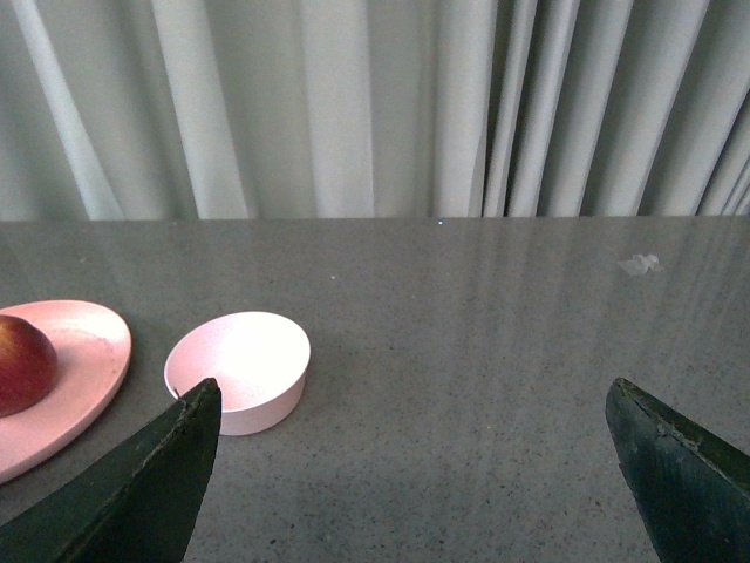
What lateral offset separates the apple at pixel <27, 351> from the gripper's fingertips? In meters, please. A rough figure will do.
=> Should be 0.30 meters left.
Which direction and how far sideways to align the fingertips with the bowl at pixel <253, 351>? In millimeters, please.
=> Something like 124 millimeters left.
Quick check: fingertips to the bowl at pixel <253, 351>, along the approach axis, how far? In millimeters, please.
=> The bowl at pixel <253, 351> is 274 millimeters ahead.
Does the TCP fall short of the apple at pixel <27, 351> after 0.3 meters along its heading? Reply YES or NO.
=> NO.
